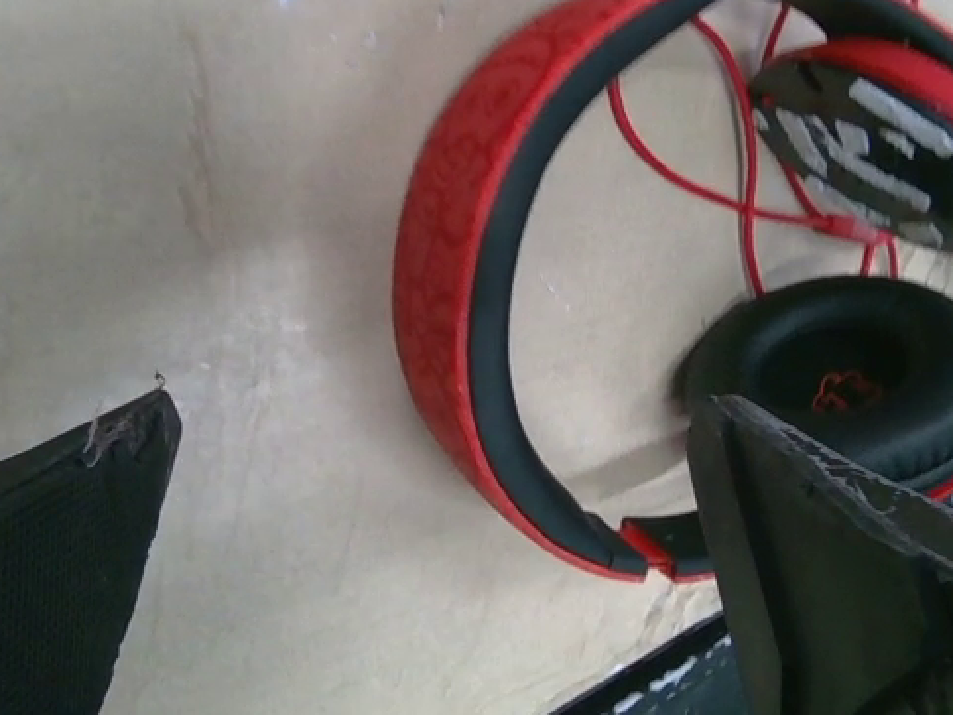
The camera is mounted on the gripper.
Compute the distance from the fingertips to the red headphones seen at (890, 113). [millimeters] Reply in plain English.

151 mm.

